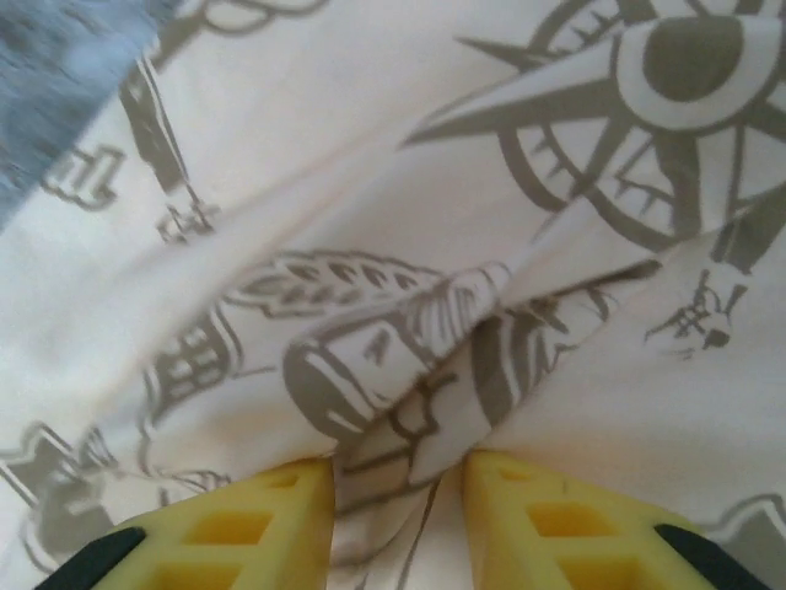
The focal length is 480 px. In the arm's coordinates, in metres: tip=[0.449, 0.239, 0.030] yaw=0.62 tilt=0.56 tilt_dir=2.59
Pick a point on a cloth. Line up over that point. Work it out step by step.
Cloth: at (391, 239)
Going straight down, the gripper lands at: (400, 476)
Error right in the picture: about 0.000 m
Error up in the picture: about 0.047 m
Picture right, in the arm's axes = (cos(yaw), sin(yaw)) = (cos(0.62), sin(0.62)) = (0.814, 0.581)
Picture up, in the arm's axes = (-sin(yaw), cos(yaw)) = (-0.581, 0.814)
Move = error right * picture right + error up * picture up = 0.000 * (0.814, 0.581) + 0.047 * (-0.581, 0.814) = (-0.027, 0.038) m
Goal = tip + move = (0.449, 0.239) + (-0.027, 0.038) = (0.422, 0.277) m
Length of the move = sqrt((-0.027)^2 + 0.038^2) = 0.047 m
Lined up already (within 0.02 m)? 0.047 >= 0.02, so no
